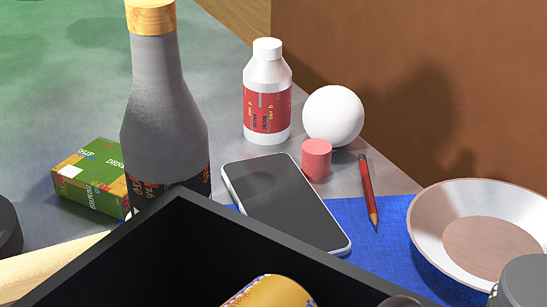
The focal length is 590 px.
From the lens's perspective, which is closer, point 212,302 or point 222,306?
point 222,306

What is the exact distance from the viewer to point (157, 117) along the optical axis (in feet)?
1.22

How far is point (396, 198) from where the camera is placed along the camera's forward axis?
1.859ft

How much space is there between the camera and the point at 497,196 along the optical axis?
1.797 feet

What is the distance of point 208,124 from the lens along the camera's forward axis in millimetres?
678

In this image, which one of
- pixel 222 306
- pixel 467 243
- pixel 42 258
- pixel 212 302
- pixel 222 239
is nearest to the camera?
pixel 222 306

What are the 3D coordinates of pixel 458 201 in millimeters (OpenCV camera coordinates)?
(171, 45, 546)

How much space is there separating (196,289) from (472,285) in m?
0.21

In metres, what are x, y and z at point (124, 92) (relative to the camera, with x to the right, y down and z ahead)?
(-0.188, -0.077, 0.740)

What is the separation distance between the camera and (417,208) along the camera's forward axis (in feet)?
1.72

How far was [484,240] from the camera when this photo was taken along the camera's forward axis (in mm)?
513

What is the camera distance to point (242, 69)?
798mm

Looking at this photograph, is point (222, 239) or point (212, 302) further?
point (212, 302)

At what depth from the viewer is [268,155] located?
610 mm

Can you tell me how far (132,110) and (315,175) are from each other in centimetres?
25.7

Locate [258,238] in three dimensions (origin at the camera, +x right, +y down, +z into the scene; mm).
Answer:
(-9, 50, 346)

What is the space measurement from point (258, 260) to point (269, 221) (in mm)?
167

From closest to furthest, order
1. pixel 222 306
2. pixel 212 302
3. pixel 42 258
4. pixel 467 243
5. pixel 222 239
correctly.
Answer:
pixel 222 306
pixel 222 239
pixel 212 302
pixel 42 258
pixel 467 243

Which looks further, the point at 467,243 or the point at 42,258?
the point at 467,243

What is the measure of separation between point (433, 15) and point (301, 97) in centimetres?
41.4

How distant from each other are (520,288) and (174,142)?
0.735ft

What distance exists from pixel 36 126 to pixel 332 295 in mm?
469

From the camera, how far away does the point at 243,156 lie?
625mm
